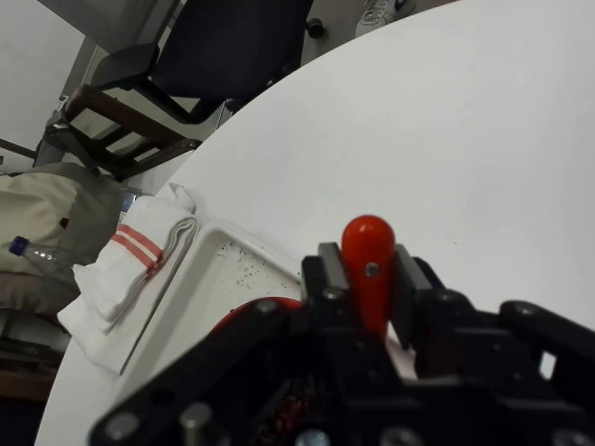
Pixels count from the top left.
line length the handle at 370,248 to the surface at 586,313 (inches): 8.0
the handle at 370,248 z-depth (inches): 6.2
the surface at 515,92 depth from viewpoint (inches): 14.3
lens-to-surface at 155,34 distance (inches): 52.4
